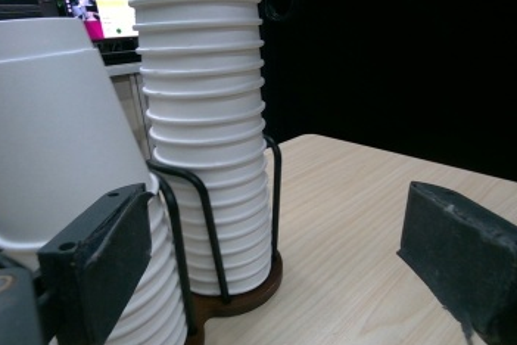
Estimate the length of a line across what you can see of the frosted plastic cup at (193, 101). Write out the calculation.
Actual span ≈ 7.6 cm
Opposite edges: (149, 105), (260, 96)
Span in the image = √((260 - 149)² + (105 - 96)²) = 111 px
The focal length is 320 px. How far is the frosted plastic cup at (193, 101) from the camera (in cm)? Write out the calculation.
Depth = focal length × actual span / span in the image = 320 × 7.6 / 111 = 21.9 cm
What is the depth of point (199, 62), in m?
0.193
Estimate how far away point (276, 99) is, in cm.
134.8
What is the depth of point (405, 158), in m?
0.524
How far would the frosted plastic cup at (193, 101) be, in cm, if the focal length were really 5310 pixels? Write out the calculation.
Depth = focal length × actual span / span in the image = 5310 × 7.6 / 111 = 363.6 cm
